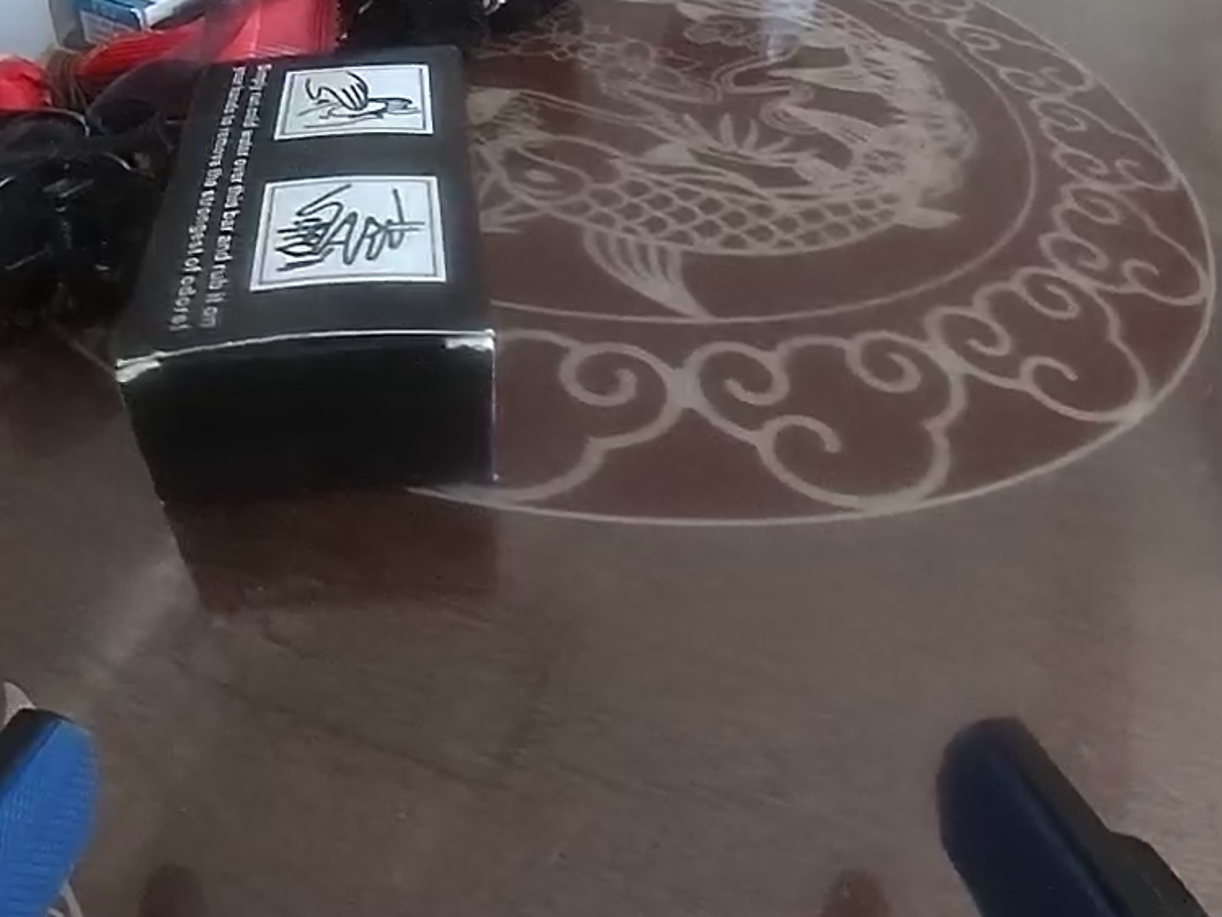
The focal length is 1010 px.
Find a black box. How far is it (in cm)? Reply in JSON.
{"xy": [307, 332], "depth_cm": 14.3}
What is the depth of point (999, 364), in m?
0.19
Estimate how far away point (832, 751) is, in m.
0.13
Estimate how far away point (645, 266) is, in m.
0.21
